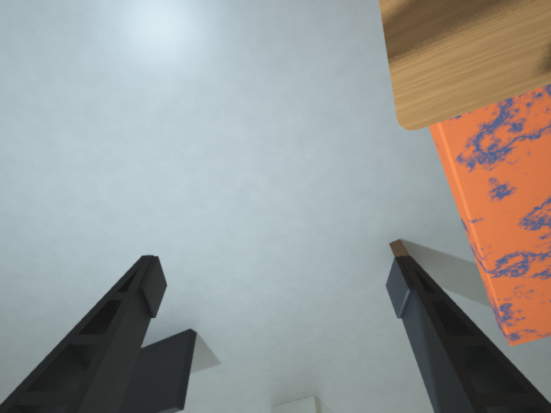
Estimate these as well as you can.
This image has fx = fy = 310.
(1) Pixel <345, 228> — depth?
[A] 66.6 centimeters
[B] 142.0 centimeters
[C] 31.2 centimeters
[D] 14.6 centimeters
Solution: [B]
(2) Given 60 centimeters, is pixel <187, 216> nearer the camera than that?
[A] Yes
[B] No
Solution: [B]
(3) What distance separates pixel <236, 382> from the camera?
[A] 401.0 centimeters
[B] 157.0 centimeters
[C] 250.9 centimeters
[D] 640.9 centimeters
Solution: [C]
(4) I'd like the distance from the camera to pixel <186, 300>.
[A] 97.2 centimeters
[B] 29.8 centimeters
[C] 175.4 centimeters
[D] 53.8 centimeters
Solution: [C]
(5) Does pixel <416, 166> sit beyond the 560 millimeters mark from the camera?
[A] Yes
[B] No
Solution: [A]
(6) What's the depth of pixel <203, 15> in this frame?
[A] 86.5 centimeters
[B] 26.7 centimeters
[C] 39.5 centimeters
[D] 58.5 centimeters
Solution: [A]
